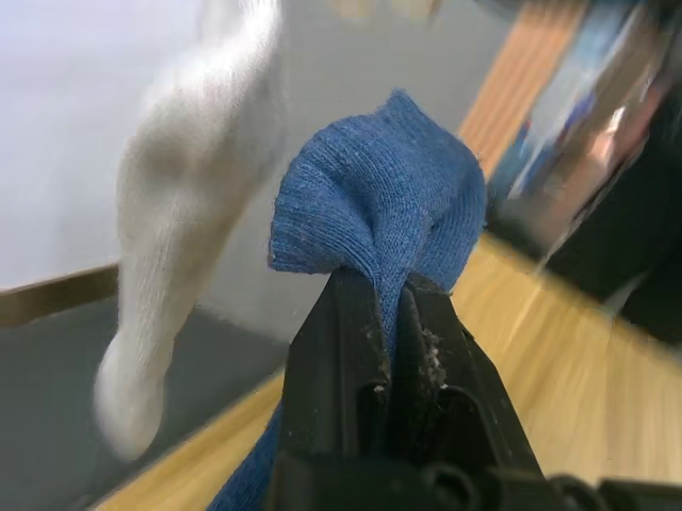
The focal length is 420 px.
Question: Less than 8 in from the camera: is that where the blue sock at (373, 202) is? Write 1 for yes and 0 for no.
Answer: 1

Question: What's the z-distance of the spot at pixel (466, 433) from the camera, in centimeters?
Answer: 6.1 cm.

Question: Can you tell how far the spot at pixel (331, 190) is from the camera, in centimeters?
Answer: 9.1 cm.

